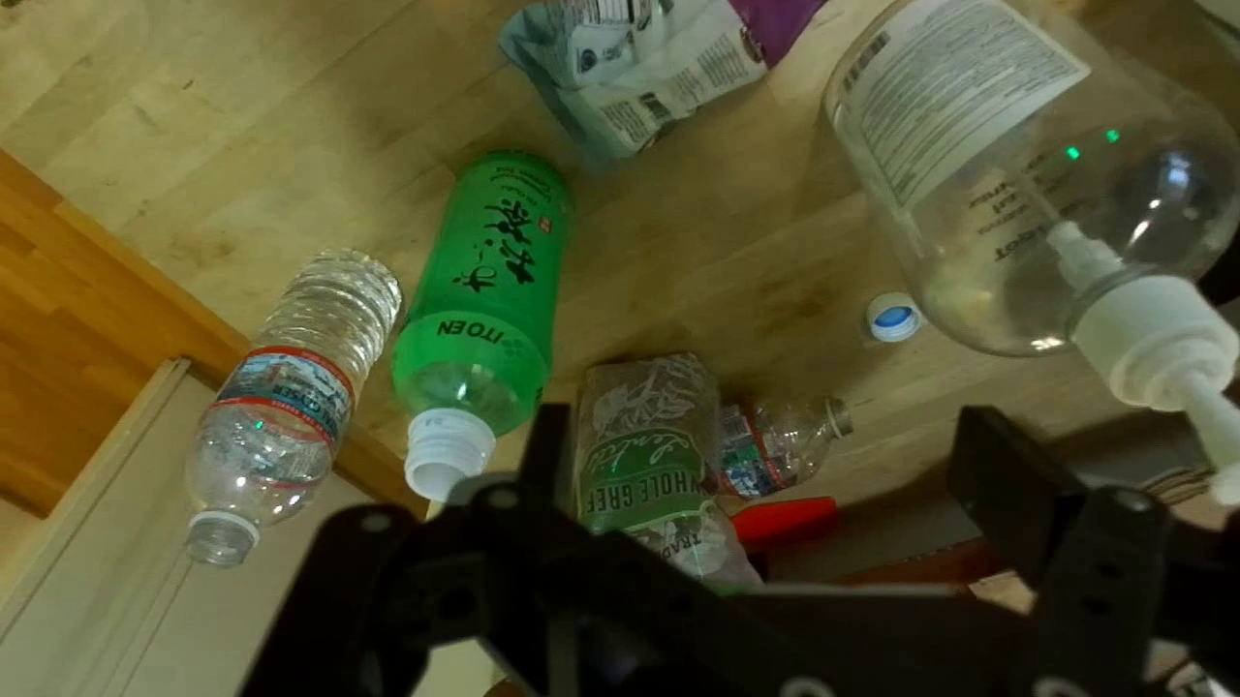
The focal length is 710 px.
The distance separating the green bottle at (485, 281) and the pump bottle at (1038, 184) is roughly 19.7 centimetres.
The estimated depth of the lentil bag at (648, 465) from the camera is 39.2 centimetres.
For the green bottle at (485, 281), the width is 6.1 centimetres.
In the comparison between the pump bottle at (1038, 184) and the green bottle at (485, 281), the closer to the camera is the pump bottle.
